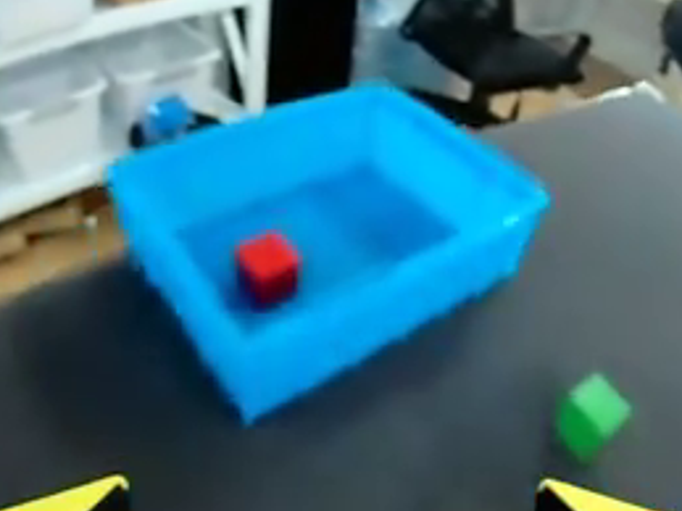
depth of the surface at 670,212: 0.49 m
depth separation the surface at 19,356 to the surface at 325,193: 0.14 m
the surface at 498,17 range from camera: 1.38 m
